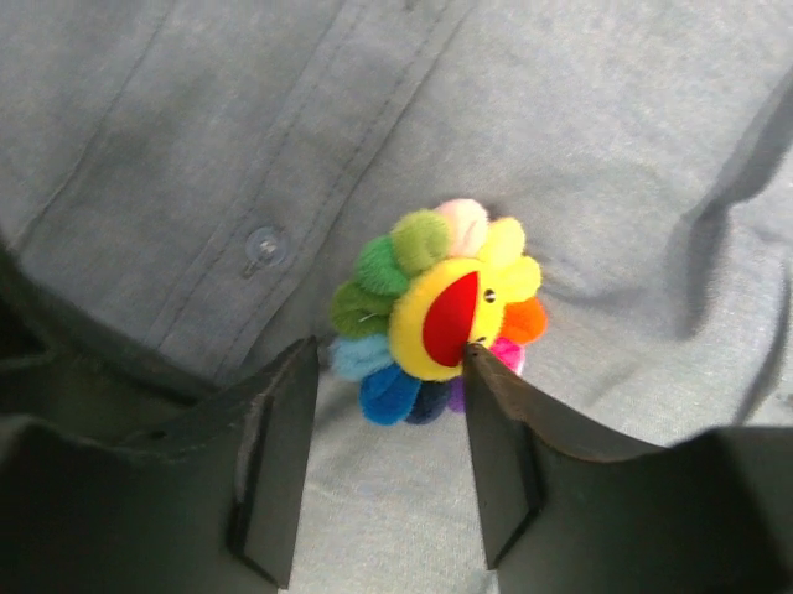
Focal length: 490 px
If someone looked at this image through the back of the sheet, on which side of the white button at (265,246) would they see the rainbow flower brooch at (436,316), left or right?
Left

If the image were flipped so that up becomes down, which side of the white button at (265,246) would the rainbow flower brooch at (436,316) be on, right or left?
Right

